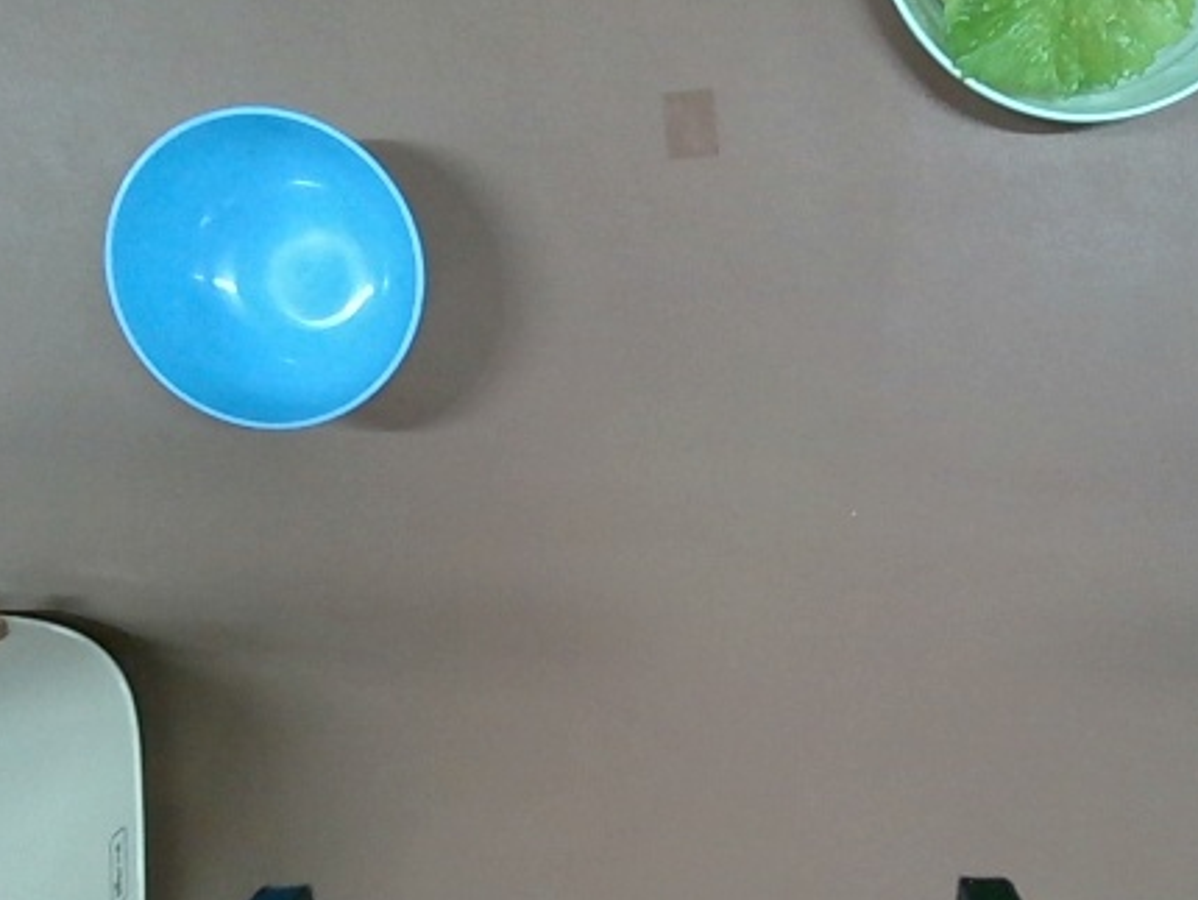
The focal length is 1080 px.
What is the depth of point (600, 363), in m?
0.523
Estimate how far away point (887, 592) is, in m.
0.547
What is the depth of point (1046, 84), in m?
0.475
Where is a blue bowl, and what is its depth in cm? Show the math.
Location: (266, 252)
Edges: (264, 107), (264, 427)
Size in the image = 427 − 107 = 320 px
Real size ≈ 13.7 cm
Depth = focal length × real size ÷ size in the image = 1080 × 13.7 ÷ 320 = 46.2 cm
